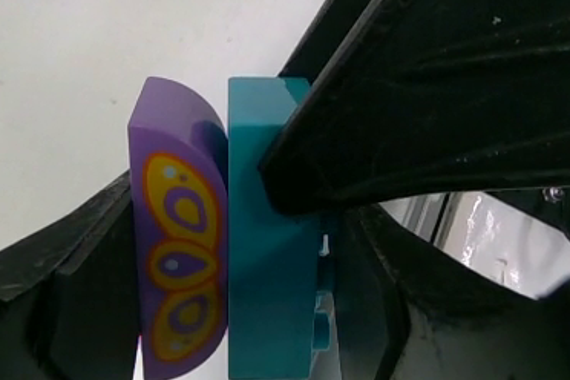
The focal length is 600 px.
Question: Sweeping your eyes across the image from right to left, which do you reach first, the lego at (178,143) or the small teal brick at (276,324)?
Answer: The small teal brick

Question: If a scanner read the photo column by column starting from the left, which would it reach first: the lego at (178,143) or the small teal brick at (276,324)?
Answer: The lego

